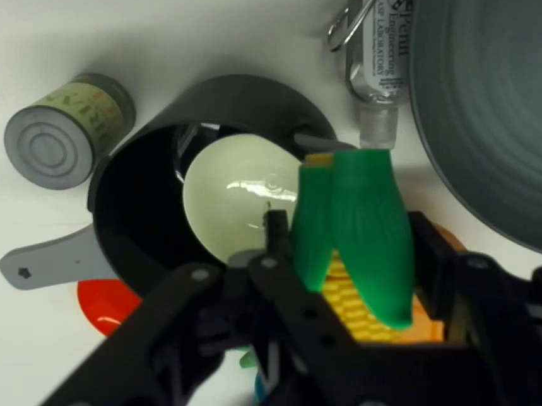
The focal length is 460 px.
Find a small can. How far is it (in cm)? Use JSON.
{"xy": [68, 129], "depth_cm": 21.5}
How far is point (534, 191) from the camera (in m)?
0.268
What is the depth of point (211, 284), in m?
0.115
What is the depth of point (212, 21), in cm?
24.6
